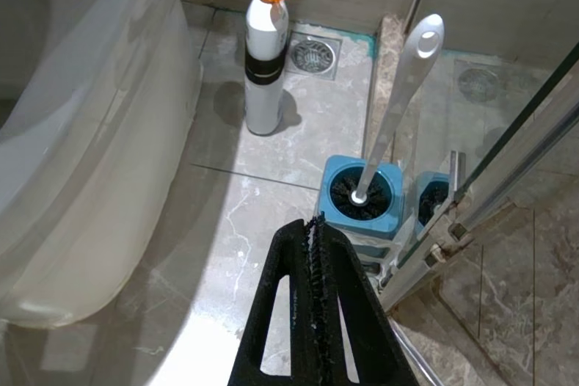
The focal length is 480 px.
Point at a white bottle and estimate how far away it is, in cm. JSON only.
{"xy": [268, 26], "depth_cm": 66.7}
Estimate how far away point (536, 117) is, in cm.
31.2
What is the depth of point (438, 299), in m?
0.721
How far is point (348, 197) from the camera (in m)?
0.637
